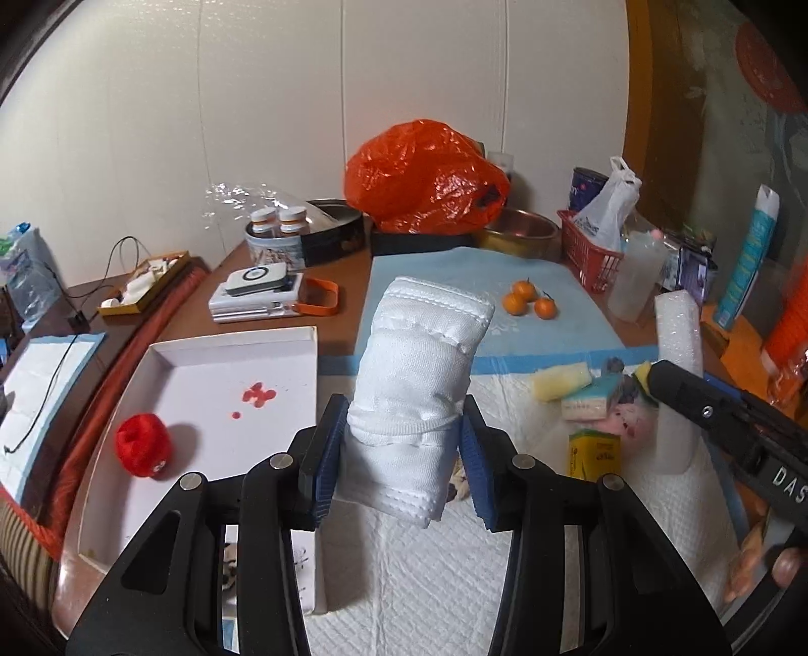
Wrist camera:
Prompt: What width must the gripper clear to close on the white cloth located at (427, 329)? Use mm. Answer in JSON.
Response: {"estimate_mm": 36}

